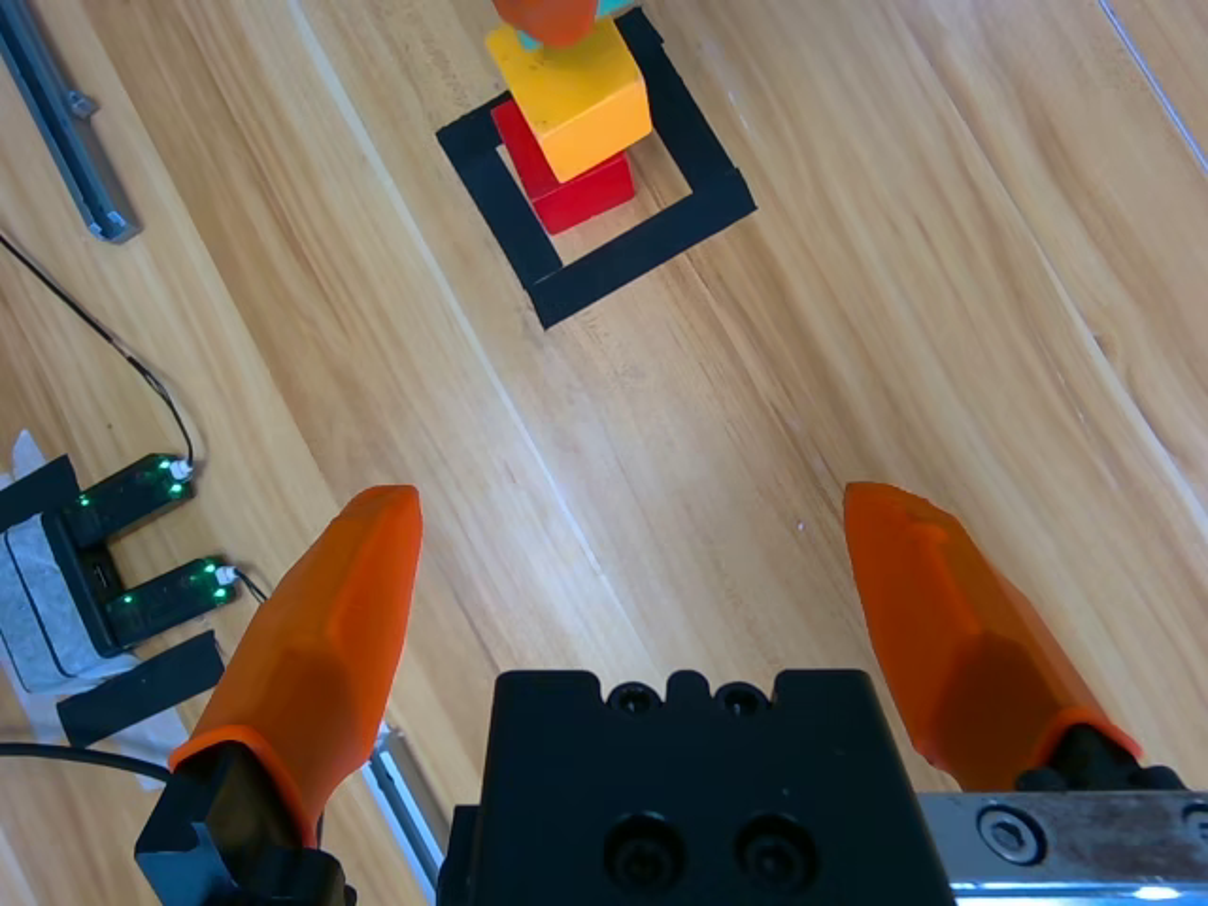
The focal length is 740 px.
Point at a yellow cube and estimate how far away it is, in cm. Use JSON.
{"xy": [580, 95], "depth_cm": 23.6}
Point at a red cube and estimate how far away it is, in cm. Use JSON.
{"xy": [597, 189], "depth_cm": 29.3}
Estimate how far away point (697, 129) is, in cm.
31.0
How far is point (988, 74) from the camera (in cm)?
29.5
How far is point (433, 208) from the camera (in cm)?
32.4
